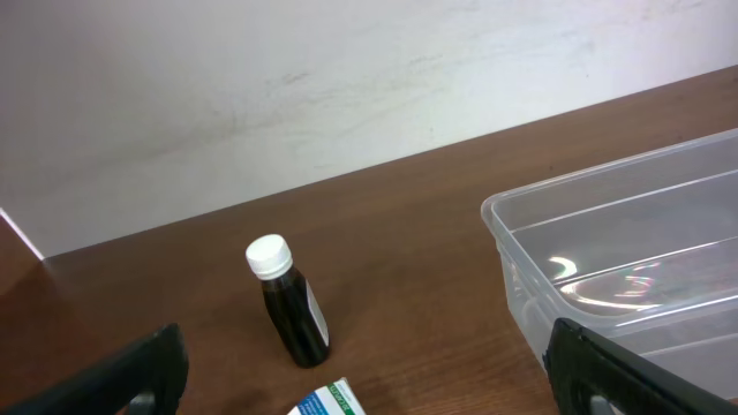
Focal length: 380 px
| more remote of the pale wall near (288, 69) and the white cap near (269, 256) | The pale wall |
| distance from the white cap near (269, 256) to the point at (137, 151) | 44.6 centimeters |
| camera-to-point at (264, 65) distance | 54.3 centimeters |
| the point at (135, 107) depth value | 54.8 centimeters |
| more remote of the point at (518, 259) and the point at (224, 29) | The point at (224, 29) |
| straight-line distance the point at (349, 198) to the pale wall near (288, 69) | 21.0 centimeters |
